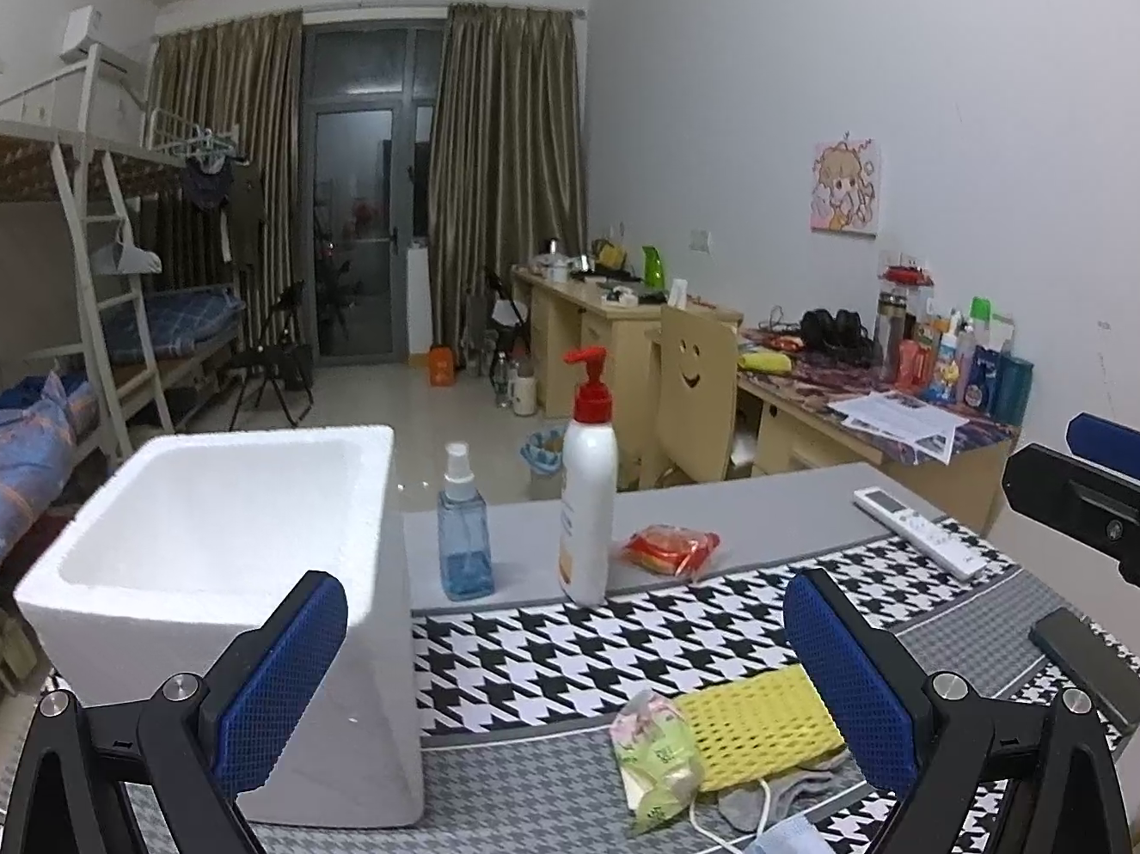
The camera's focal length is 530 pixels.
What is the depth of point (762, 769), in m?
0.221
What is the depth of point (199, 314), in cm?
264.1
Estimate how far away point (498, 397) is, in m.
3.125
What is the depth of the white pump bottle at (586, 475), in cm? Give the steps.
Actual span ~ 3.8 cm
Opposite edges: (562, 475), (617, 477)
Span in pixels = sqrt((617 - 562)**2 + (477 - 475)**2) = 55 px
Depth = focal length * actual span / span in pixels = 530 * 3.8 / 55 = 36.6 cm
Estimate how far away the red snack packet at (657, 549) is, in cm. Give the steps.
Actual span ~ 7.6 cm
Opposite edges: (624, 544), (709, 557)
Span in pixels = sqrt((709 - 624)**2 + (557 - 544)**2) = 86 px
Depth = focal length * actual span / span in pixels = 530 * 7.6 / 86 = 46.8 cm
